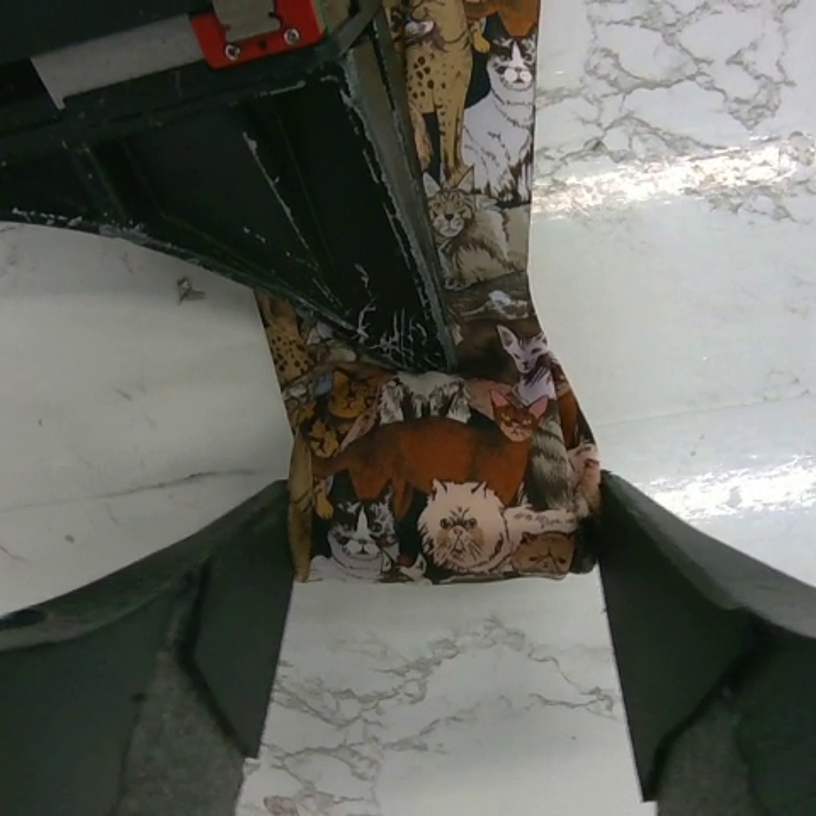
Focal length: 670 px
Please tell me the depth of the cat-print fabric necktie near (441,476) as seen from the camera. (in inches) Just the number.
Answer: 5
